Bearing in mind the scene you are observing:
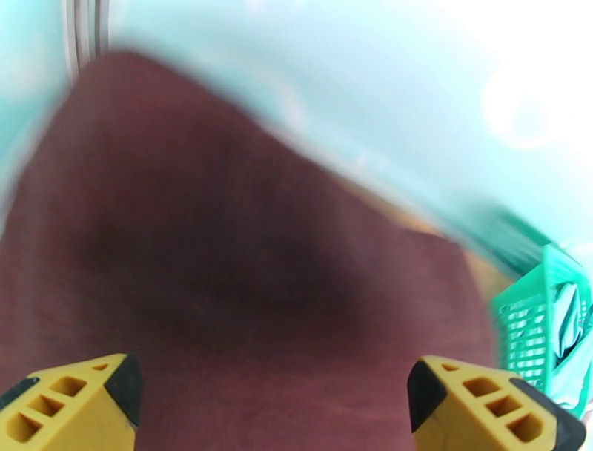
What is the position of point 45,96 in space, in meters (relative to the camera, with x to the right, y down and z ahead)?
(-0.230, -0.130, 0.214)

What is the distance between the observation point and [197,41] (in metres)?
0.239

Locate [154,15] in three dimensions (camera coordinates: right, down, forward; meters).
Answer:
(-0.115, -0.195, 0.216)

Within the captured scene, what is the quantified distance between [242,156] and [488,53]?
210 millimetres

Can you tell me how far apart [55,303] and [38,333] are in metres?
0.021

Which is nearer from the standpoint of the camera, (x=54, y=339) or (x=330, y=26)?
(x=54, y=339)

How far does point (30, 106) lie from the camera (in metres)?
0.198

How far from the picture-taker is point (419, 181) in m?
0.321

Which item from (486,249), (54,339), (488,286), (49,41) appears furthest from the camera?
(486,249)

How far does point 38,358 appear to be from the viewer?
0.376 feet

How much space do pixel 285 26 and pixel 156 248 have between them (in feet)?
0.639

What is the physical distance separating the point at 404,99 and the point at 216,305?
22.7 cm

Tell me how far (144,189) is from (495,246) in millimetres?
437

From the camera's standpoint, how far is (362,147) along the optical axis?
30.6 centimetres

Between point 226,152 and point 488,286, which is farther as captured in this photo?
point 488,286

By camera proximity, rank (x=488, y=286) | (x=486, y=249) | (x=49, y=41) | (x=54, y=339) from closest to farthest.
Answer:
(x=54, y=339) → (x=49, y=41) → (x=488, y=286) → (x=486, y=249)

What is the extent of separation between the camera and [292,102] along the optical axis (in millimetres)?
282

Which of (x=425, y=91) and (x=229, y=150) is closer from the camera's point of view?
(x=229, y=150)

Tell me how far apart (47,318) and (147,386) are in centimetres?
6.6

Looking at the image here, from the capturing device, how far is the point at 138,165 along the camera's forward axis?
0.157 metres

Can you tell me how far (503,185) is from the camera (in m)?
0.279

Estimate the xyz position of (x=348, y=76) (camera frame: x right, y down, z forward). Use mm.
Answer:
(59, -130, 239)

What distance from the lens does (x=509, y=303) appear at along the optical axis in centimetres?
25.1
